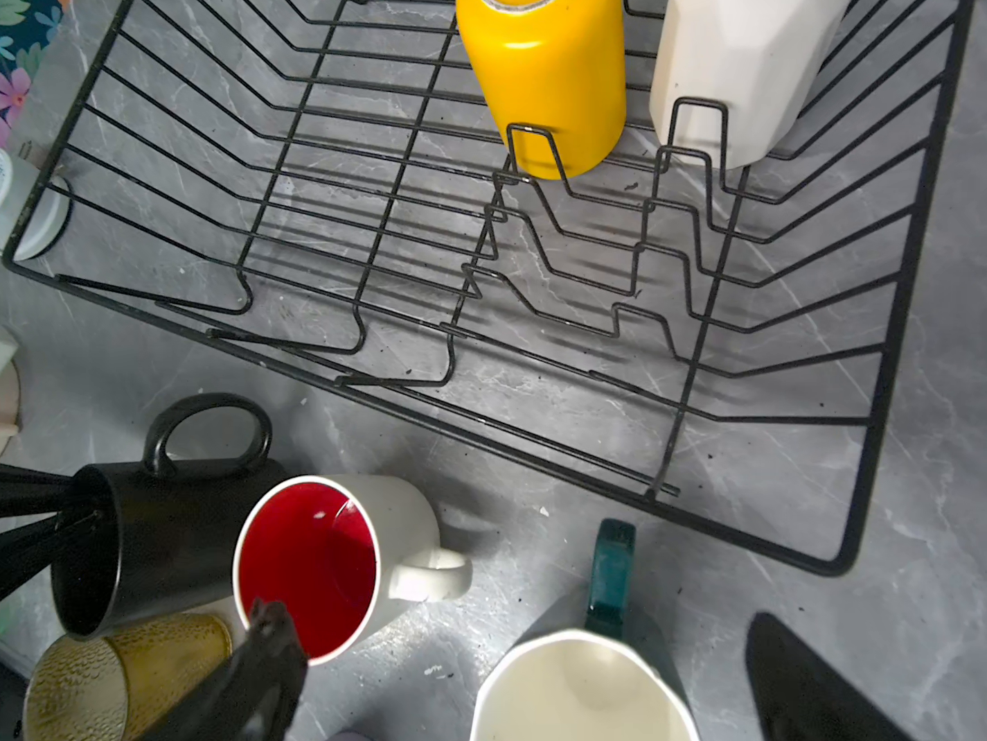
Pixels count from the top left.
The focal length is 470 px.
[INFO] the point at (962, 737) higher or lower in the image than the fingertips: lower
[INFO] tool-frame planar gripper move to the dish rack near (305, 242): left by 165 mm and up by 7 mm
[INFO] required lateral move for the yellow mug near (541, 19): right
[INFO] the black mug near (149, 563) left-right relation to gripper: left
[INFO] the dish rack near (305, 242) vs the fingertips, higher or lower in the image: higher
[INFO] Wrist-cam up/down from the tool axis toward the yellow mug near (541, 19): up
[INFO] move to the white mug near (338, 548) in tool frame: left by 115 mm, down by 146 mm and forward by 162 mm
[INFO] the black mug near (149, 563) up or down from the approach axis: down
